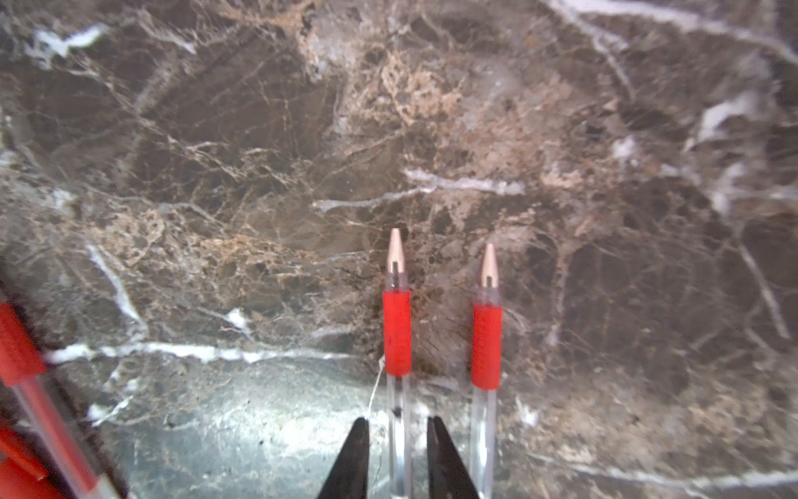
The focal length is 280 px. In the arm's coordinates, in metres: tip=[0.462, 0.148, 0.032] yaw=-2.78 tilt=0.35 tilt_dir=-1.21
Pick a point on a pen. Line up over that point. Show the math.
Pen: pixel (486, 354)
Where the gripper would land: (397, 378)
Error right in the picture ≈ 0.033 m
Error up in the picture ≈ 0.013 m
Picture right, in the arm's axes = (cos(yaw), sin(yaw)) = (cos(-2.78), sin(-2.78)) = (-0.935, -0.354)
Picture up, in the arm's axes = (-sin(yaw), cos(yaw)) = (0.354, -0.935)
Move = error right * picture right + error up * picture up = 0.033 * (-0.935, -0.354) + 0.013 * (0.354, -0.935) = (-0.026, -0.024) m
New position = tip + move = (0.462, 0.148) + (-0.026, -0.024) = (0.436, 0.124) m
Distance to move = sqrt((-0.026)^2 + (-0.024)^2) = 0.035 m
Lined up before moving (within 0.02 m)? 0.035 >= 0.02, so no
